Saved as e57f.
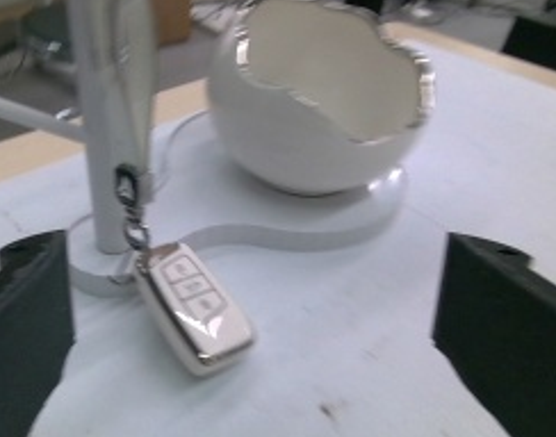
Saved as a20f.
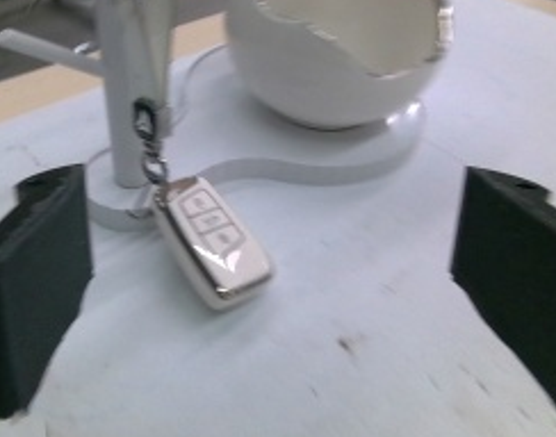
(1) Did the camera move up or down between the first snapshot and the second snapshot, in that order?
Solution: Down.
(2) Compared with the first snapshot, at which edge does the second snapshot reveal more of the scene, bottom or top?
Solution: Bottom.
